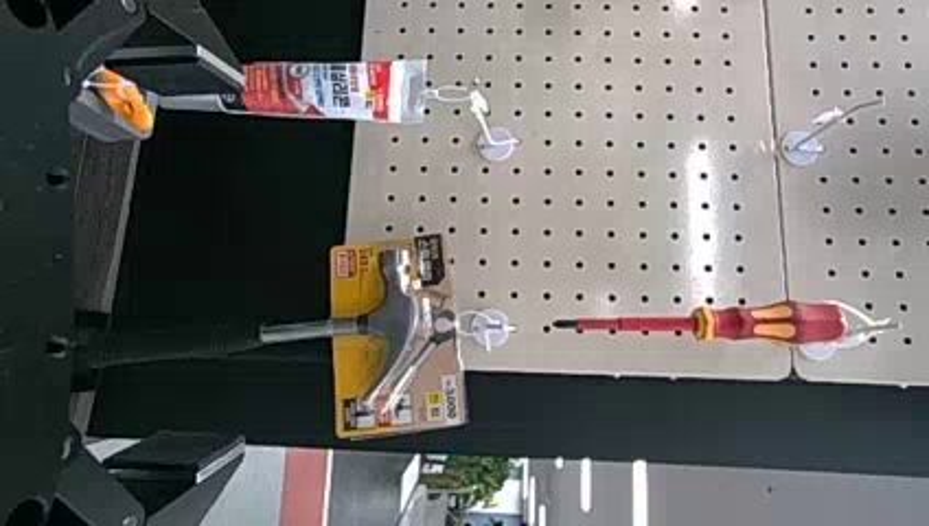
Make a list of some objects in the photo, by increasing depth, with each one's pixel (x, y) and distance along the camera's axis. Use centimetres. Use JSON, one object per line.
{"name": "red screwdriver", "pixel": [785, 323], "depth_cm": 32.5}
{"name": "white hook", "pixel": [489, 327], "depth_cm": 32.8}
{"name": "white hook", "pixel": [855, 336], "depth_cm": 33.4}
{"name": "beige pegboard", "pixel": [855, 220], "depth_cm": 43.0}
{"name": "white hook", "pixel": [798, 147], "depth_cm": 43.9}
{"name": "beige pegboard", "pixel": [640, 178], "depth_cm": 44.2}
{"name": "white hook", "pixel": [498, 143], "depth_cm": 44.6}

